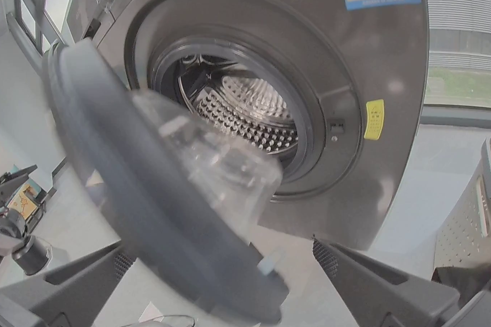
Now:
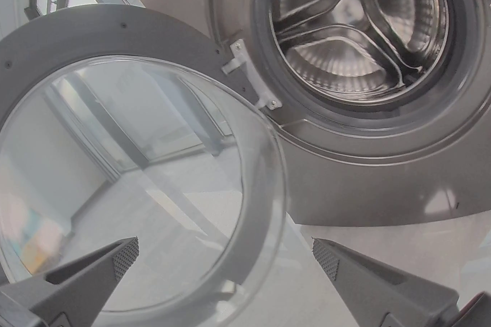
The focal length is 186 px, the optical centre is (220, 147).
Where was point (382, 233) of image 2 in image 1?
[263, 231]
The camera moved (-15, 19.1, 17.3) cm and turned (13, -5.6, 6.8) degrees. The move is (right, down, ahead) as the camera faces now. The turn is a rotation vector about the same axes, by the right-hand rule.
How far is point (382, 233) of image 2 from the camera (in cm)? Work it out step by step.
In image 1: (263, 231)
Lens distortion: too large to triangulate
Depth by eye: about 34.4 cm
